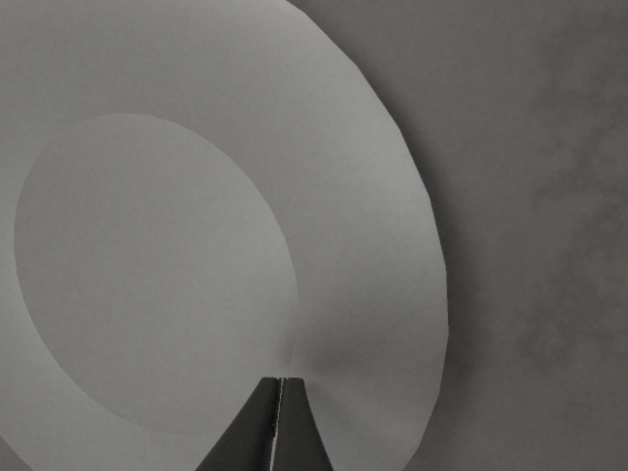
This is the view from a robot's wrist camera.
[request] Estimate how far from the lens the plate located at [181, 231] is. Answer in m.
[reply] approx. 0.155 m
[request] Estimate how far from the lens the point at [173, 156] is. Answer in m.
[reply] approx. 0.148 m
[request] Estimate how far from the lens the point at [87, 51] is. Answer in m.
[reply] approx. 0.142 m
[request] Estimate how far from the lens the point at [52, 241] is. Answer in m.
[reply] approx. 0.175 m
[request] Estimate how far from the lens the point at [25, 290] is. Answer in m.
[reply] approx. 0.188 m
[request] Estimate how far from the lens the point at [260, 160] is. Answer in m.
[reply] approx. 0.136 m
